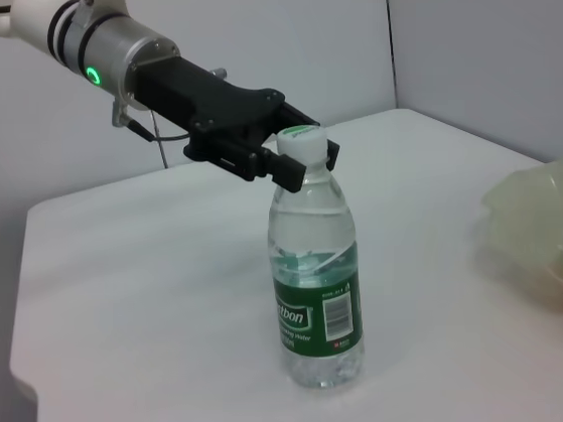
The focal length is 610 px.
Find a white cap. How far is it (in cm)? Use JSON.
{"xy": [303, 144], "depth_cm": 38.2}
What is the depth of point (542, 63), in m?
0.699
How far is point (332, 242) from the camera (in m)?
0.392
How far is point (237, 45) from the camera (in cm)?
91.3
